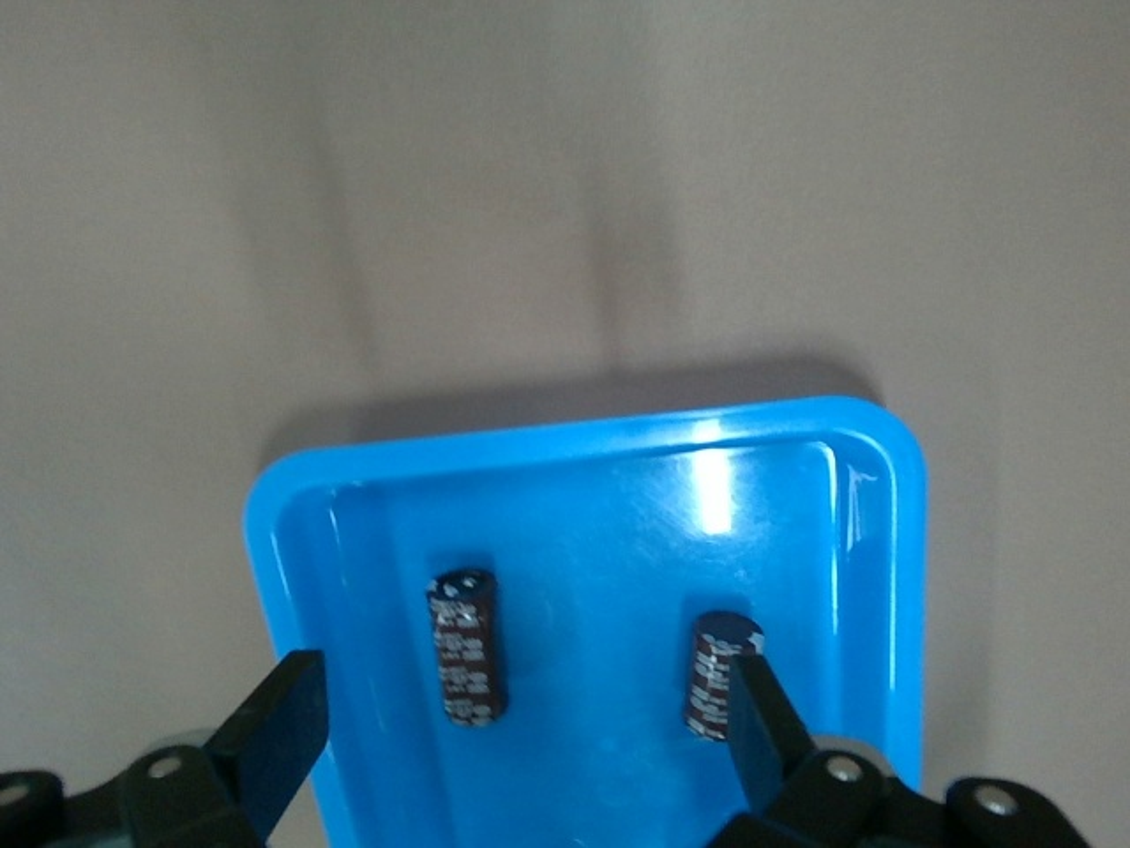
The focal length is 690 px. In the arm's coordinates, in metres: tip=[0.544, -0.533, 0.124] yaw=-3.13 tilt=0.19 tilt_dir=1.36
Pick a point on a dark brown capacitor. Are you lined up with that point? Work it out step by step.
Dark brown capacitor: at (461, 596)
Where the gripper would land: (558, 494)
Gap right in the image ≈ -0.038 m
Gap up in the image ≈ -0.034 m
Image right, in the arm's axes = (cos(yaw), sin(yaw)) = (cos(-3.13), sin(-3.13)) = (-1.000, -0.012)
Image up, in the arm's axes = (-sin(yaw), cos(yaw)) = (0.012, -1.000)
Move = gap right × image right + gap up × image up = -0.038 × (-1.000, -0.012) + (-0.034) × (0.012, -1.000) = (0.038, 0.034) m
Goal = tip + move = (0.544, -0.533) + (0.038, 0.034) = (0.582, -0.499) m
Length of the move = √(0.038² + 0.034²) = 0.051 m
Lined up (within 0.02 m)? 0.051 ≥ 0.02, so no
